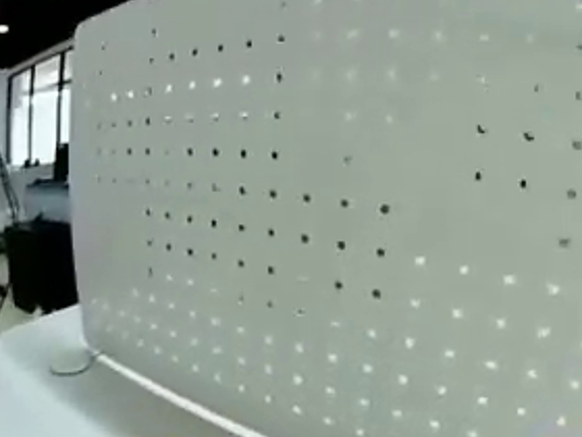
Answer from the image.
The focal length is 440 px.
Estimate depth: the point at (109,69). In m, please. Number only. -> 0.372
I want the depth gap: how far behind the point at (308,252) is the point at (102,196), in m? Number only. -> 0.117
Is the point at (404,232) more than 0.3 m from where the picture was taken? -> No
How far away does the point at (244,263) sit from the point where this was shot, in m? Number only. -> 0.310
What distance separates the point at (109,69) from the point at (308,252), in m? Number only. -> 0.262
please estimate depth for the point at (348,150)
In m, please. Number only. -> 0.256
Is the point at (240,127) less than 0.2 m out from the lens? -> No
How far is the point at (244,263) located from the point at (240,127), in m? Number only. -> 0.095
